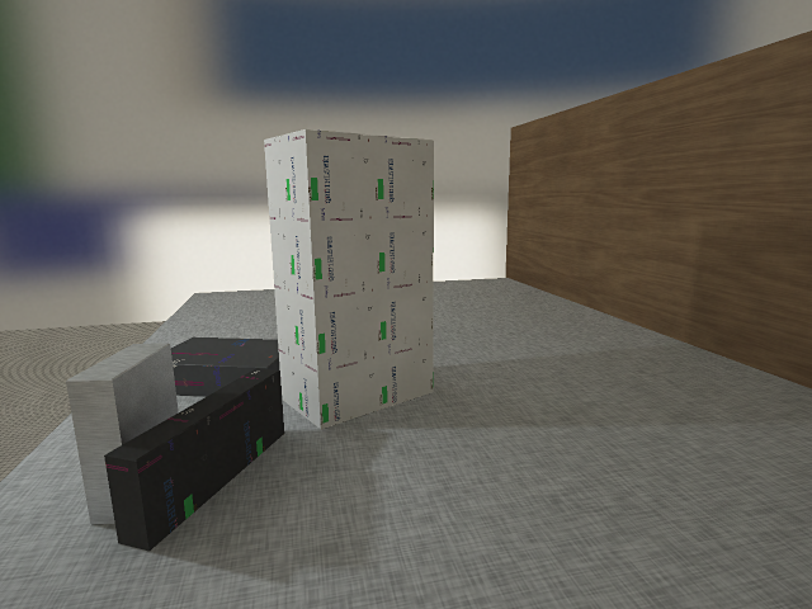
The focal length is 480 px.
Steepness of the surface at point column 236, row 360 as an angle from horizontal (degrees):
2 degrees
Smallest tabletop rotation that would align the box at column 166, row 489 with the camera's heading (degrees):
17 degrees
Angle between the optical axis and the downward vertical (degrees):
77 degrees
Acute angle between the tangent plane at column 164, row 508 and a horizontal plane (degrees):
90 degrees
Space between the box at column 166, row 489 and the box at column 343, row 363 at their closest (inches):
1.1 inches
